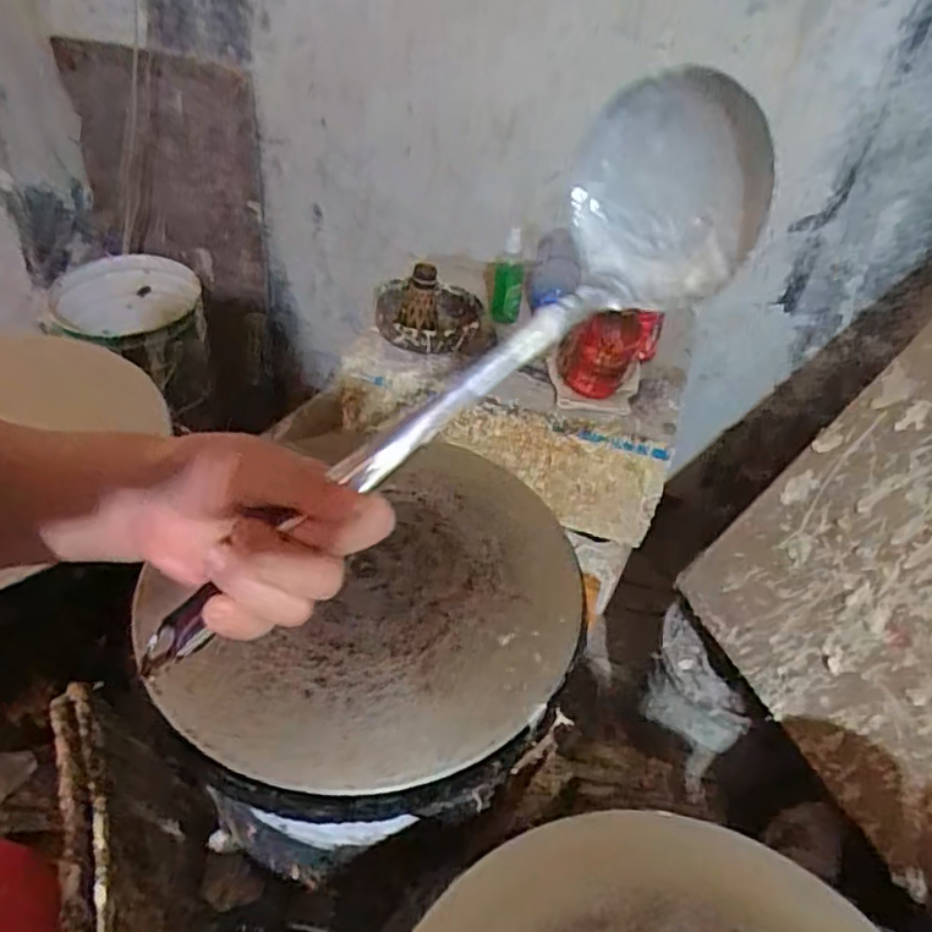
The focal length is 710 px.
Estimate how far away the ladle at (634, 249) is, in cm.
29.6
